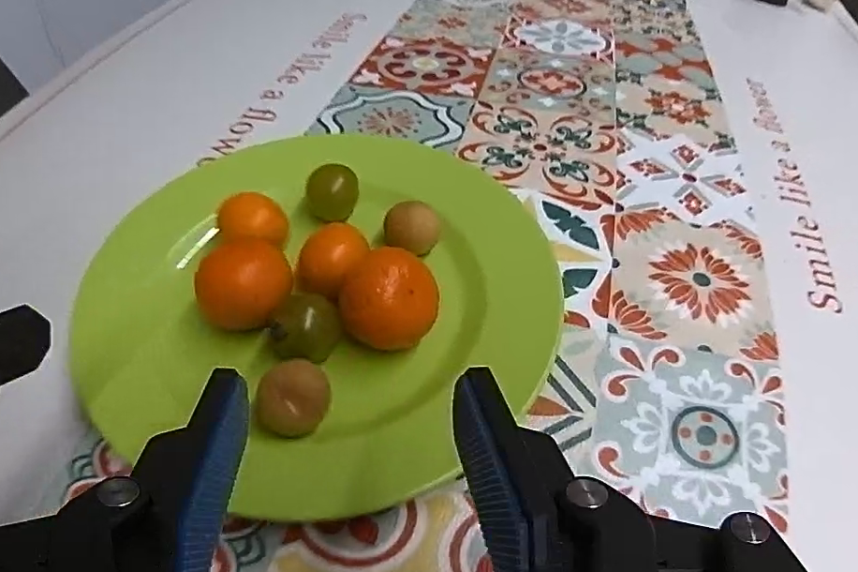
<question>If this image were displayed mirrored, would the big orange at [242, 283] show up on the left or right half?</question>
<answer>Right.</answer>
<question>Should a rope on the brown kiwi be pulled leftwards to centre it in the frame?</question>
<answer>No.</answer>
